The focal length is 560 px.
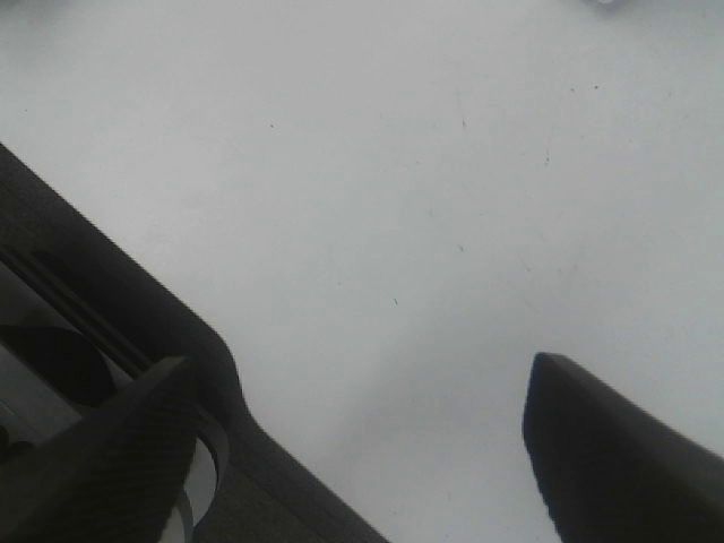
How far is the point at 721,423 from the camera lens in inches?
14.44

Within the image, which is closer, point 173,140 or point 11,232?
point 173,140

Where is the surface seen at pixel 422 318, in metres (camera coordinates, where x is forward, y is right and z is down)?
(0.354, 0.038, 0.043)

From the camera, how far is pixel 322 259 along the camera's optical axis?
35.3 centimetres

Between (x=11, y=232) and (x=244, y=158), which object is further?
(x=11, y=232)

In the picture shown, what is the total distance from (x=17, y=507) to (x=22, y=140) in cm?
34.3

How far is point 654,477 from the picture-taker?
0.076m

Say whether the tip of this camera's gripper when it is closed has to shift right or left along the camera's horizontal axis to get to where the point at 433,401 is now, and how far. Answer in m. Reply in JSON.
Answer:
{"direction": "right", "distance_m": 0.044}

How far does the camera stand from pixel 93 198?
34.7 centimetres

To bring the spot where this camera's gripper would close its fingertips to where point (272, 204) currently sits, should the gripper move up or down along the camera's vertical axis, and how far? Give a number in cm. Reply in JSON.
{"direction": "up", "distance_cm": 6.0}

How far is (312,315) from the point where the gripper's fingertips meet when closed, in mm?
231

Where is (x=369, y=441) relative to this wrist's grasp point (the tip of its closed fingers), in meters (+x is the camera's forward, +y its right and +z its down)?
(0.222, 0.004, 0.085)

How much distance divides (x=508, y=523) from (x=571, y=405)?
287mm

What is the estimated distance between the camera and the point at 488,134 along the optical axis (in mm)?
371

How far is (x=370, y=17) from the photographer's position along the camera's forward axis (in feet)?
1.223

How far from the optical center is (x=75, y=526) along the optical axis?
2.78 inches

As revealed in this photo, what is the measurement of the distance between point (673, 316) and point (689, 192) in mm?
83

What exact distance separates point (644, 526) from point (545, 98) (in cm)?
34.0

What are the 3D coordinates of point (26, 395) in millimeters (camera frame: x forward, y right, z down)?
(523, -307, 134)

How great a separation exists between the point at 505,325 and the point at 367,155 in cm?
13.9

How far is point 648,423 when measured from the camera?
0.293ft

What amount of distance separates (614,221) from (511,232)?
7.0 centimetres

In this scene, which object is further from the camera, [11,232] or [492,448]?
[11,232]

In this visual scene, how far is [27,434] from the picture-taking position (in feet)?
1.678

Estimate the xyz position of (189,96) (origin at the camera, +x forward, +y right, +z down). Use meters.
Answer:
(0.357, -0.108, -0.096)
